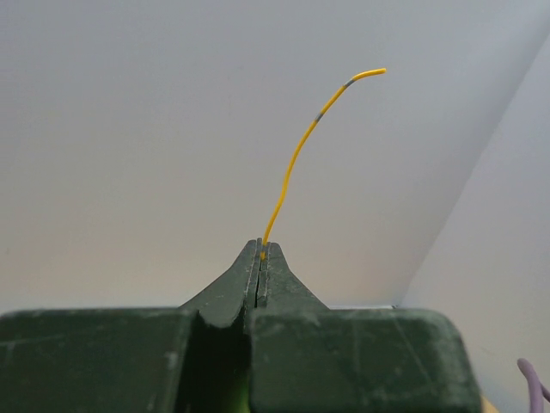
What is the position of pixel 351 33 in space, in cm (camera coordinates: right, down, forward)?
(12.6, -30.3, 57.1)

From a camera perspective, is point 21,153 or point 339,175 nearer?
point 21,153

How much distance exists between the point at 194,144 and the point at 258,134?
4.45 inches

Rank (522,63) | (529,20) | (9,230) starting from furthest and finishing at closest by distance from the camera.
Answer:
(522,63) → (529,20) → (9,230)

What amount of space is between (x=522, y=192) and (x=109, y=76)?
0.873 meters

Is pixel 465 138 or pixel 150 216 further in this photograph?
pixel 465 138

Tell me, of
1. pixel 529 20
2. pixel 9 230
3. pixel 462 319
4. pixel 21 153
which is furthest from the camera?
pixel 462 319

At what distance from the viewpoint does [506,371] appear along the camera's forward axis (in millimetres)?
762

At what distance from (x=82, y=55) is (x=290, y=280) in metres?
0.492

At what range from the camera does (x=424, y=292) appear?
3.162ft

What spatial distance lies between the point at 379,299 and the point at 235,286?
0.975 m

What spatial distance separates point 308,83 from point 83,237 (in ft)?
1.523

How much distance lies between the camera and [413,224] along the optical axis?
88.3 centimetres

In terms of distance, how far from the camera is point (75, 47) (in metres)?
0.438

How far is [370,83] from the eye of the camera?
63.4 cm

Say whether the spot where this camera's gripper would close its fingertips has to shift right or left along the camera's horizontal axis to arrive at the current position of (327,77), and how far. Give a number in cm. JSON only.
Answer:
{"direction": "right", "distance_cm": 9.5}

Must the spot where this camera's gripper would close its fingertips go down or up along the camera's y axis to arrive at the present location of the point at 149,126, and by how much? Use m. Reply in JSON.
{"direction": "up", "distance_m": 0.149}

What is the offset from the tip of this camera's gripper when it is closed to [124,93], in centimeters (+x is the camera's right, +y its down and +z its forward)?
(-21.7, -18.8, 33.6)

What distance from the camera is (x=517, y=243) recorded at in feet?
2.533

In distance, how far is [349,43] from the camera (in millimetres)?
578

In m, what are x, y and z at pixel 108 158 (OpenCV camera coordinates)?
(-0.262, -0.082, 0.519)

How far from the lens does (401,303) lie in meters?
1.032

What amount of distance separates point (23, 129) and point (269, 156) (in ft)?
1.228

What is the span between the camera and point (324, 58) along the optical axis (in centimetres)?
57.6

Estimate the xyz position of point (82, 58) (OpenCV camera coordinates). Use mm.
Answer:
(-261, -205, 446)

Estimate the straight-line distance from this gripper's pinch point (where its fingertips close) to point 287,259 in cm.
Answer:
62.4
